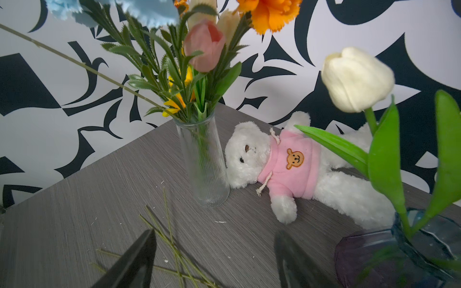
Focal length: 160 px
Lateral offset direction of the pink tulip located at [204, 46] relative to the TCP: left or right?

left

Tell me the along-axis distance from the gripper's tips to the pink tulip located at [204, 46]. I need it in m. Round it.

0.10 meters

